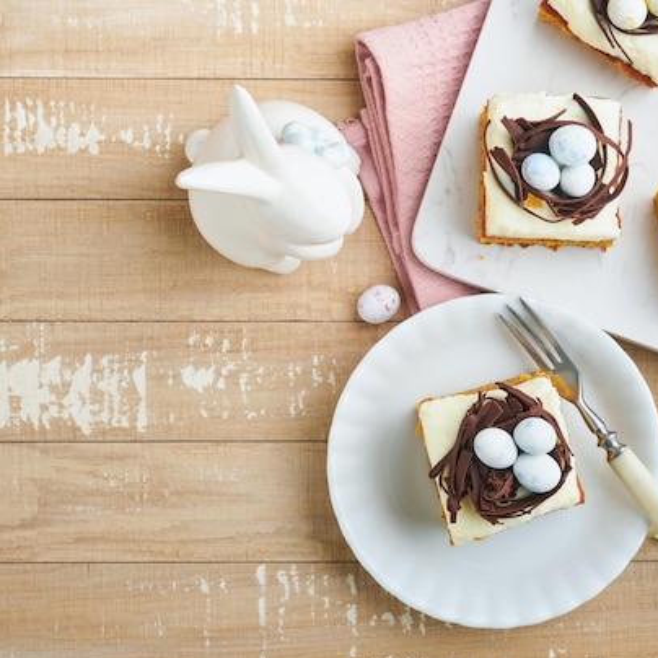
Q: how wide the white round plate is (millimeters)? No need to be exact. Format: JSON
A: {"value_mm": 176}
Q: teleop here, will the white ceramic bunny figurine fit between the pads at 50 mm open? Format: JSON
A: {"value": false}
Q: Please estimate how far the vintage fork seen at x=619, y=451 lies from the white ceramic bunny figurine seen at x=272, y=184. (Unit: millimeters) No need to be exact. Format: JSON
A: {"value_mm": 233}
